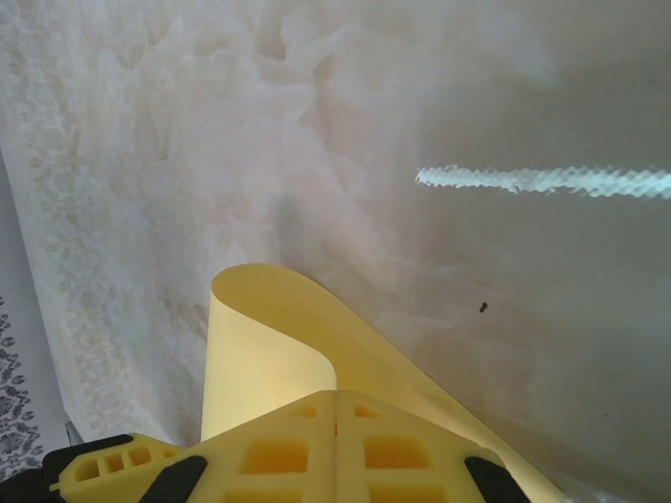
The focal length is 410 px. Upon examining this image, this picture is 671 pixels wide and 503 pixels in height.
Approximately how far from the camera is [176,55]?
0.484ft

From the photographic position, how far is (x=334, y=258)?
0.111m

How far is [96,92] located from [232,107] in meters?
0.130

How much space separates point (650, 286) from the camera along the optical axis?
0.063 metres

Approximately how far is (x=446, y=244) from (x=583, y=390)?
3.6 centimetres

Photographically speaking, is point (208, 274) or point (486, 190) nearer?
point (486, 190)

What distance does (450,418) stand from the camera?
0.298ft

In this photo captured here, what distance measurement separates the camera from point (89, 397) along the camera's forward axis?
1.384 feet

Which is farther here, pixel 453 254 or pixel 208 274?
pixel 208 274

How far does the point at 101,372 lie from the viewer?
0.355m

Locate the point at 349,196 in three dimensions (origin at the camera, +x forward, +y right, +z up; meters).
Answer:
(0.103, 0.003, 0.015)

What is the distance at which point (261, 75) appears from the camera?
117 mm

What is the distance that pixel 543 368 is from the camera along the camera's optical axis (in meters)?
0.077

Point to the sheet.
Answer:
(262, 351)

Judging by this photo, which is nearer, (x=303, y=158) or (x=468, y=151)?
(x=468, y=151)

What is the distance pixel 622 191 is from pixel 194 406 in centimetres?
20.8

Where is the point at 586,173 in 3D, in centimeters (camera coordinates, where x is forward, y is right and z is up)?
(6.5, 4.0, 1.3)

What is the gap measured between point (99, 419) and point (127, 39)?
379 mm
